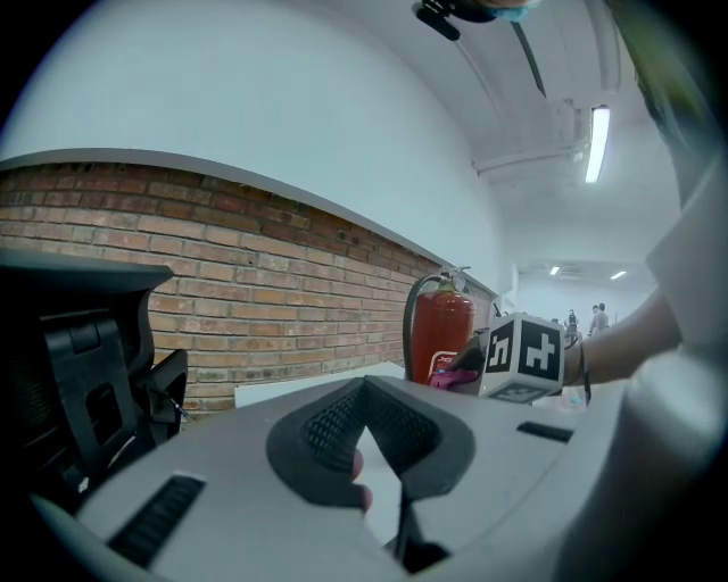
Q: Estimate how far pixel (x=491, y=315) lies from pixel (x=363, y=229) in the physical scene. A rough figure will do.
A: I'd say 3108 mm.
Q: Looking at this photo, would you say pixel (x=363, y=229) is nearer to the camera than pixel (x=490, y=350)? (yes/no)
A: no
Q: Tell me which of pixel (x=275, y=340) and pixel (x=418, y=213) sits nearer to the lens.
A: Pixel (x=275, y=340) is in front.
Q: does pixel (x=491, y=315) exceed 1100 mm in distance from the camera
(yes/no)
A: yes
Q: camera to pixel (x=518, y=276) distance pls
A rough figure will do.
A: 2986 mm from the camera.
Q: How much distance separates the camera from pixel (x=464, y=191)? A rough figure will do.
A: Pixel (x=464, y=191) sits about 1305 mm away.
